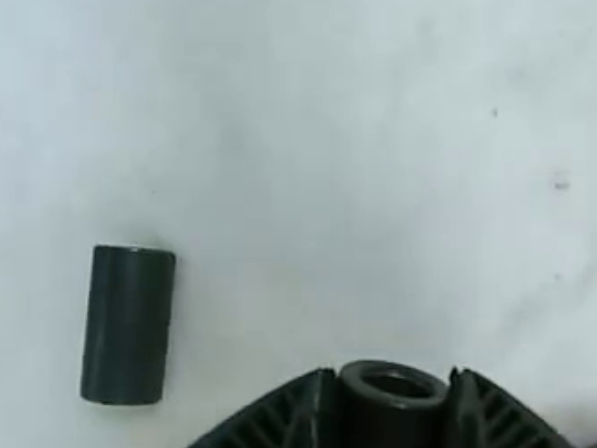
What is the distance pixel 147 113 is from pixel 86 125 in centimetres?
1.8

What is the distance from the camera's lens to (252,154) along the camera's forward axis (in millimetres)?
192

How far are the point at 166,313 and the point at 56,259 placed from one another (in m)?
0.04

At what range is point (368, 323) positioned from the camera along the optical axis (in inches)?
6.99

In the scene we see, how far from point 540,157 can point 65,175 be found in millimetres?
120

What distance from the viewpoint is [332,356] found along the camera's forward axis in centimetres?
18.1

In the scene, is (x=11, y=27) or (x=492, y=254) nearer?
(x=492, y=254)

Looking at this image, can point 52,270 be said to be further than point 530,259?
Yes

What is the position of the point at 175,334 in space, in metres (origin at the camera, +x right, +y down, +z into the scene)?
(-0.029, 0.027, 0.199)

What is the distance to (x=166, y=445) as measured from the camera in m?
0.20

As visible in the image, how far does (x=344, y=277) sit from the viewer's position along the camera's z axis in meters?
0.18

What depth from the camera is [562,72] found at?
0.527ft

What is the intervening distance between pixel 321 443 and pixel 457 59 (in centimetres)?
9.0

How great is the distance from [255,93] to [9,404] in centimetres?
10.5

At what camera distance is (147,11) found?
0.21 metres

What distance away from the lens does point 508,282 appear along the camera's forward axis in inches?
6.45

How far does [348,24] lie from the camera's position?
18.2cm

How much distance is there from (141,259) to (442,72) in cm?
7.9

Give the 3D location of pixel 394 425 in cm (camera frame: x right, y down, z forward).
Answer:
(1.4, 3.0, 11.9)

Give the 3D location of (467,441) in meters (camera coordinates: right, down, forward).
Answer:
(0.024, 0.031, 0.112)
